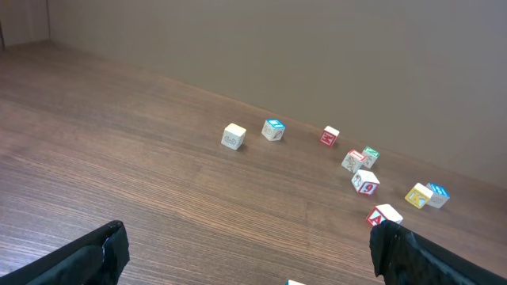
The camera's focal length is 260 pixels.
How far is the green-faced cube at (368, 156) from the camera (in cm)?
53.4
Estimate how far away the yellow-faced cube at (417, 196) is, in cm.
47.0
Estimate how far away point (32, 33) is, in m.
0.564
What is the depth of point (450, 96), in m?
0.554
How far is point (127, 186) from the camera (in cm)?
30.6
